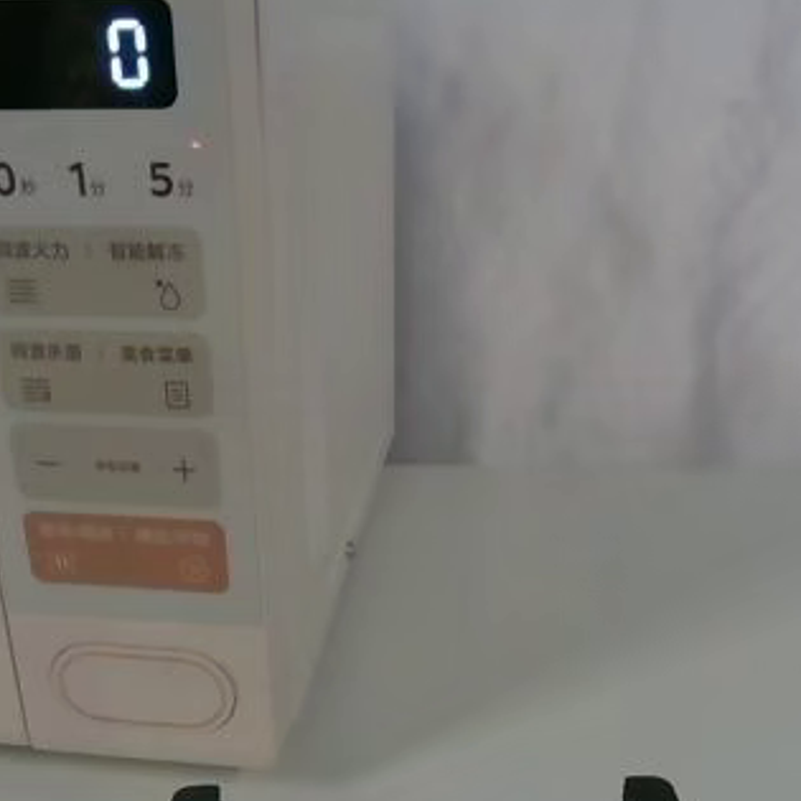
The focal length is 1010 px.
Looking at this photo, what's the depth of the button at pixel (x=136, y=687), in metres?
0.300m
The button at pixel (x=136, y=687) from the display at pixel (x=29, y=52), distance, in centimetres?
17.6cm
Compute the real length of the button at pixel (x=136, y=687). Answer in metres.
0.054m
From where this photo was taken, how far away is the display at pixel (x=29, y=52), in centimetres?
22.9cm
